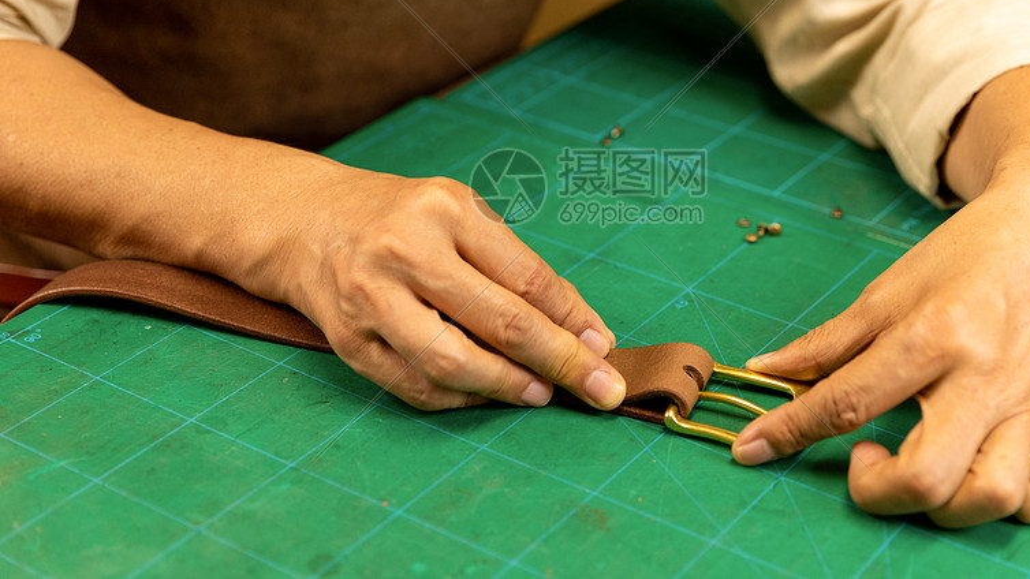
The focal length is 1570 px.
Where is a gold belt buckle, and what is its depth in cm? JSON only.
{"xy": [731, 400], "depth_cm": 47.1}
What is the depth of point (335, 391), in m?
0.475
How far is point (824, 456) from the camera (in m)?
0.457
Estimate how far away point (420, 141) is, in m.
0.619
